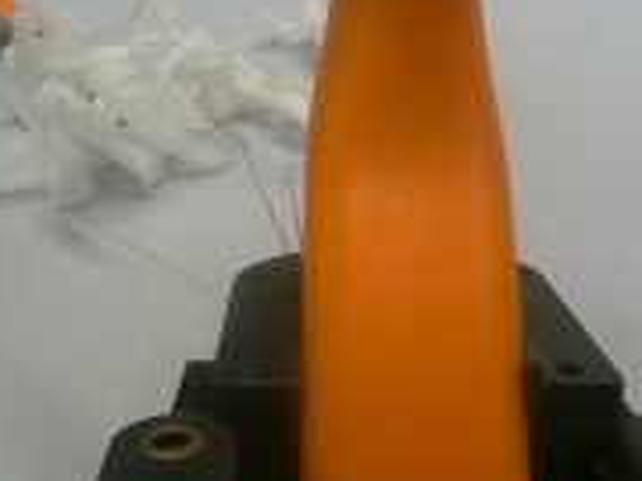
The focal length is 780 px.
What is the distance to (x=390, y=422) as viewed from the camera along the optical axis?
0.243 ft

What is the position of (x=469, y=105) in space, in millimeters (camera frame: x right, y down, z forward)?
(17, -15, 88)

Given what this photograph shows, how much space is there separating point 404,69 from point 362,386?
0.036 m

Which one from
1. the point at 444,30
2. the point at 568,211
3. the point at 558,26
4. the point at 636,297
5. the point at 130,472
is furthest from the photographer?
the point at 558,26

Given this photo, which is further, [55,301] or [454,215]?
[55,301]

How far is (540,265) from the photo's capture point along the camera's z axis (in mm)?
234

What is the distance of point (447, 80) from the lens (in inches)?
3.47

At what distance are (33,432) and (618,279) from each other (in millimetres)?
173

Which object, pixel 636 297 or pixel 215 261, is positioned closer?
pixel 636 297

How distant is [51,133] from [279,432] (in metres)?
0.215

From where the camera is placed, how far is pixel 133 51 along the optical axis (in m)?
0.292

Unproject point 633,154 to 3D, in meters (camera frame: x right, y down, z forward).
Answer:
(0.105, -0.029, 0.263)

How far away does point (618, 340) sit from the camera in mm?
211

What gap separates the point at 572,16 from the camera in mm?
332

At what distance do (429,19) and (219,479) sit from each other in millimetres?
55

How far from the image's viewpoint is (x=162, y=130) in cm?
28.0

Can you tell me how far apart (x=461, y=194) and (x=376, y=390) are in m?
0.023

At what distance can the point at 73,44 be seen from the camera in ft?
1.007

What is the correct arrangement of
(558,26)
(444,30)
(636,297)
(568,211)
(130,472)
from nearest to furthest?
(130,472) < (444,30) < (636,297) < (568,211) < (558,26)

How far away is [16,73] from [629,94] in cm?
24.2

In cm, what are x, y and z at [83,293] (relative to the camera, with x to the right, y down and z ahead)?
(-7.7, 1.8, 25.2)

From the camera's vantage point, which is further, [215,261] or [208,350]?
[215,261]

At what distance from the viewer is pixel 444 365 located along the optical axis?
76 millimetres
